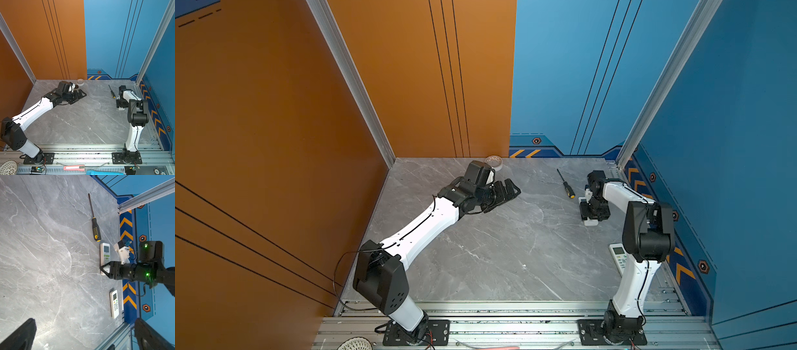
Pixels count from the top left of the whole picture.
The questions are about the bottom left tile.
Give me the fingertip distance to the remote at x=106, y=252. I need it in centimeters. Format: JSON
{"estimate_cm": 42.8}
